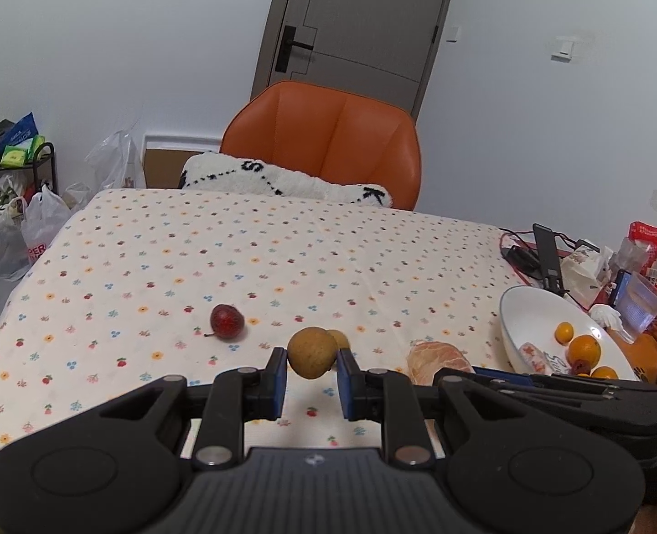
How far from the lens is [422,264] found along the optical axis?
16.08 inches

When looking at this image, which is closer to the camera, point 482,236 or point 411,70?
point 482,236

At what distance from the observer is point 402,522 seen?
4.2 cm

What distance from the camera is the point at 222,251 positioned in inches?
12.85

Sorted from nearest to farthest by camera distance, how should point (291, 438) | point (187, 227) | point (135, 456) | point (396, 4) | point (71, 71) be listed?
point (135, 456) → point (291, 438) → point (187, 227) → point (71, 71) → point (396, 4)

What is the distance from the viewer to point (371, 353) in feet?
0.847

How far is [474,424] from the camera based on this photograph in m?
0.066

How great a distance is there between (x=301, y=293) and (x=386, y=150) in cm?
55.8

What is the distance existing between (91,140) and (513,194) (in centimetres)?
188.0

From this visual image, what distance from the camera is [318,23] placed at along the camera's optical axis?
1.293 metres

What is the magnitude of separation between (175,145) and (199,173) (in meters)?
0.926

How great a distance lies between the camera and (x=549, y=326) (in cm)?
33.5

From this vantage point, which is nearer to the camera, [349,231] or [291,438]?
[291,438]

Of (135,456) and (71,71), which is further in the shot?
(71,71)

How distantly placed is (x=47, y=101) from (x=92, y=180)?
51.2 cm

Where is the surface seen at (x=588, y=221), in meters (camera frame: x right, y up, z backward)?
(0.809, 0.147, -0.818)

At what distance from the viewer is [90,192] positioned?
1244 mm

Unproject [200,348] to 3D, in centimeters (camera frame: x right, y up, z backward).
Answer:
(-8.8, -5.6, -22.0)

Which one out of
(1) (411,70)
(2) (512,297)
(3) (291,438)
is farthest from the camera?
(1) (411,70)

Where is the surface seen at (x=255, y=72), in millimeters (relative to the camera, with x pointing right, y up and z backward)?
(-331, 907, -1370)

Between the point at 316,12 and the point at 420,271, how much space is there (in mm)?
1480

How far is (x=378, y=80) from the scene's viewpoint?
60.48 inches

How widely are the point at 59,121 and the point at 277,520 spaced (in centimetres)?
186.4
